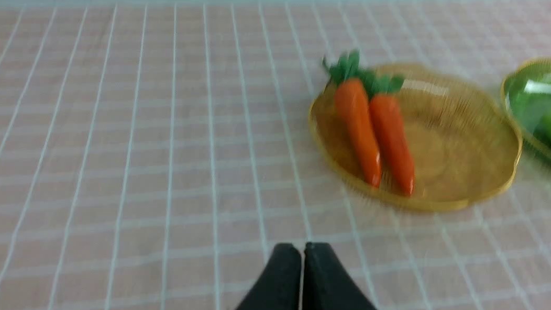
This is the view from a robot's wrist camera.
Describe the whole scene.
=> Two orange carrots with green tops lie on a round, yellowish-brown plate, on a surface marked with a grid of pale lines. Part of a green, rounded item shows at the right edge. A dark gripper reaches in from the bottom of the view.
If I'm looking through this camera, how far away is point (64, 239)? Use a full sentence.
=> The z-distance from the camera to point (64, 239) is 34 centimetres.
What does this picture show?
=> It shows a robot's or hand-held gripper's view of a tiled-looking surface with two carrots on a yellowish-brown plate and part of a green item at the side.
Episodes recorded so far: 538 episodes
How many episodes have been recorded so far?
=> So far, 538 episodes have been recorded.
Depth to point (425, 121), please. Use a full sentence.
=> Along the camera's viewing axis, point (425, 121) is 44 centimetres out.
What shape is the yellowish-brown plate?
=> Round
